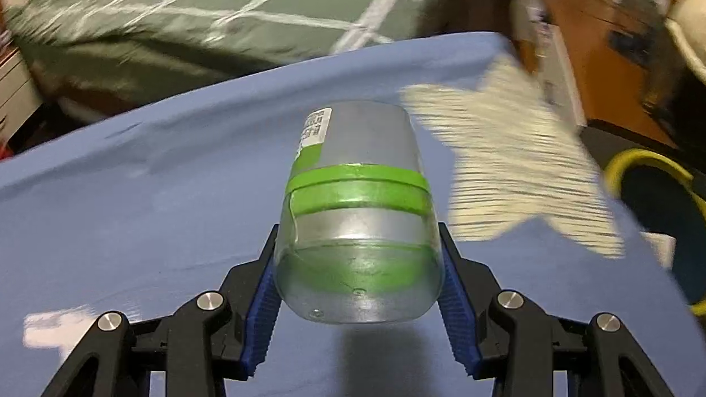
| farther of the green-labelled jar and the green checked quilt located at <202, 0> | green checked quilt |
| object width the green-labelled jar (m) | 0.043 |
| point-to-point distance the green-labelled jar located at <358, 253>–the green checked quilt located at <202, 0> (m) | 1.061 |
